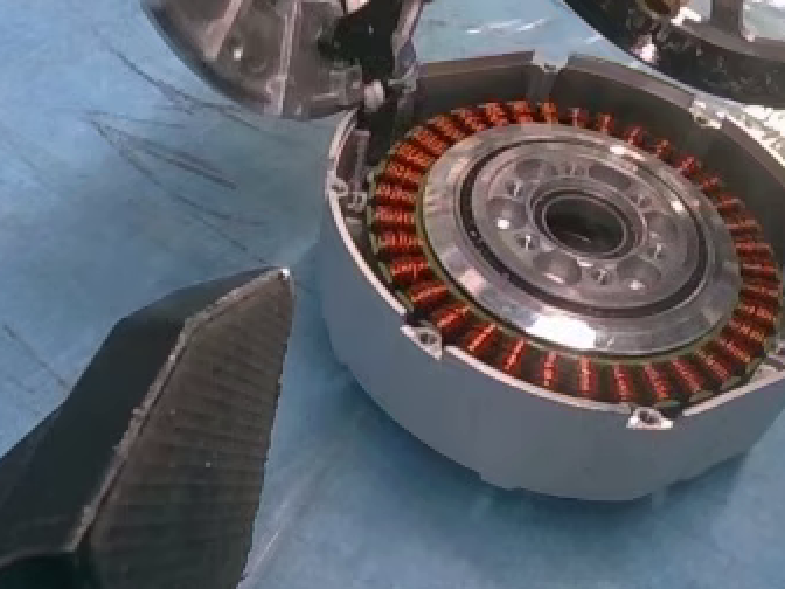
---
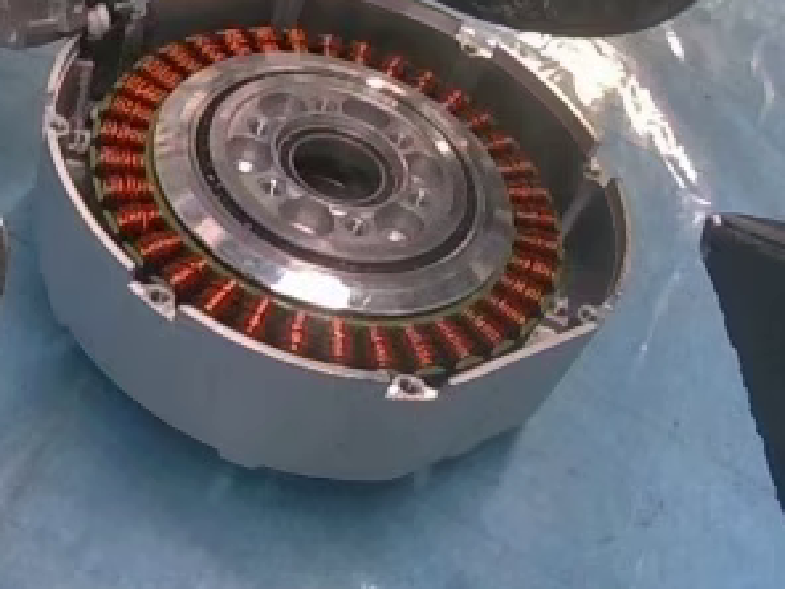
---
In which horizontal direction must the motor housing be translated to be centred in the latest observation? Right.
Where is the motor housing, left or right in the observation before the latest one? Right.
